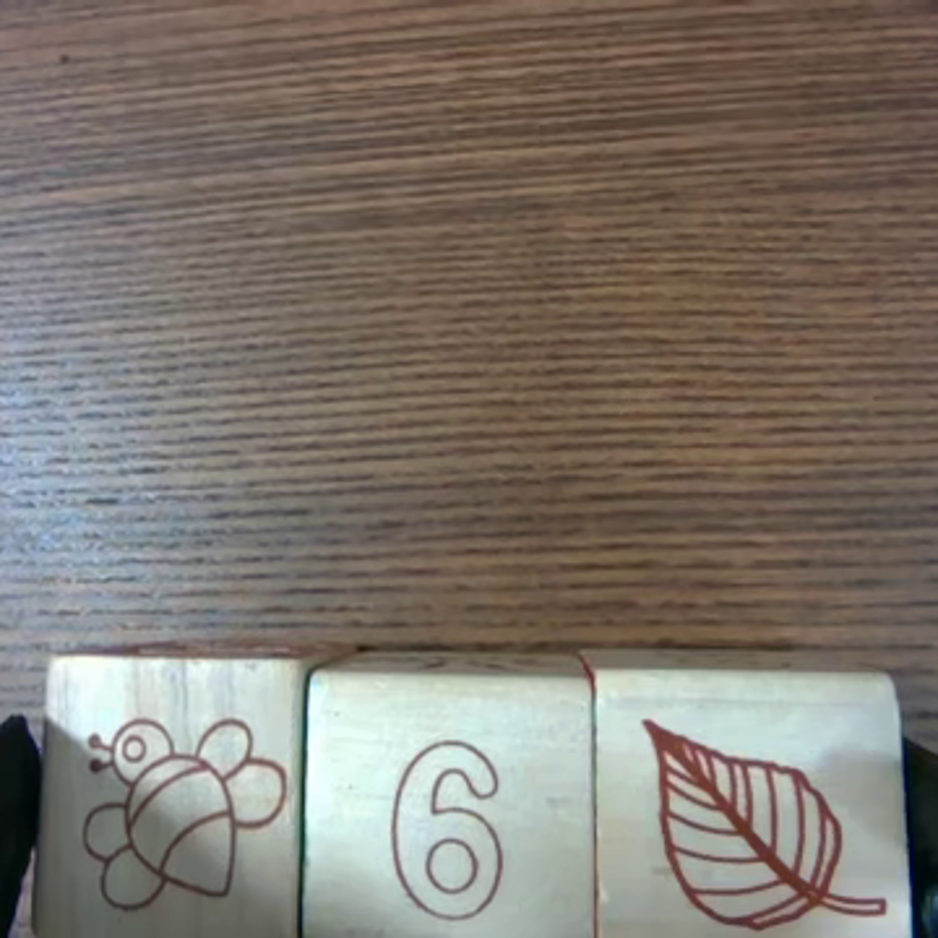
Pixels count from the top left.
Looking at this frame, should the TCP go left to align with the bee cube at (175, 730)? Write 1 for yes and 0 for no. 1
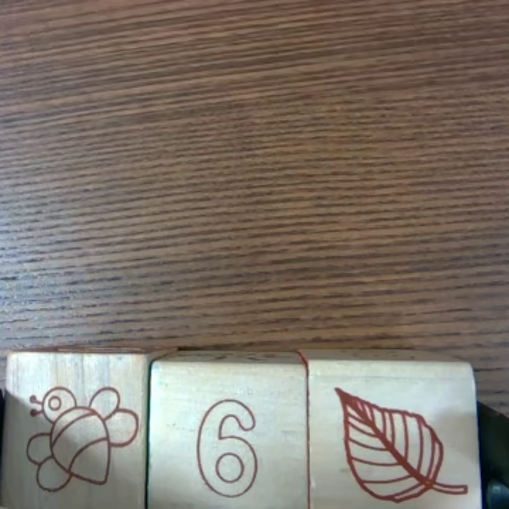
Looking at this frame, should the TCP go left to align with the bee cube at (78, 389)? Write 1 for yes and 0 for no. 1
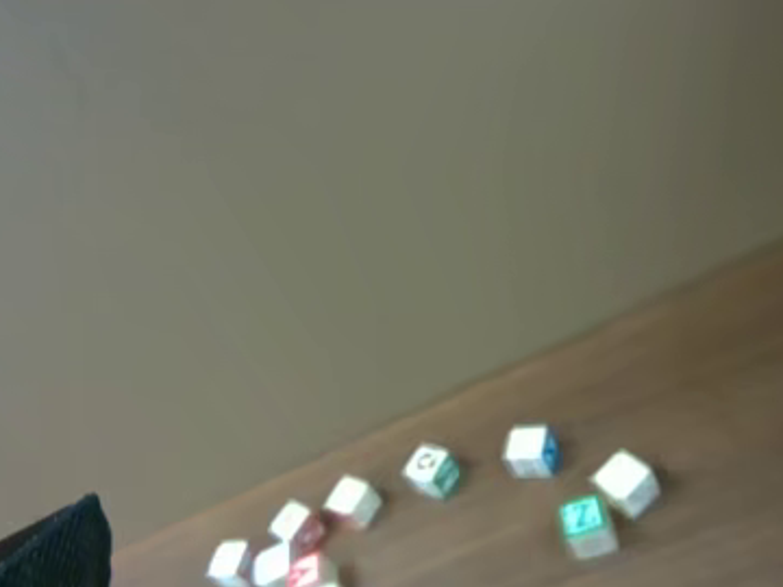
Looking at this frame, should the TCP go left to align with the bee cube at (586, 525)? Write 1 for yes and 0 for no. 0
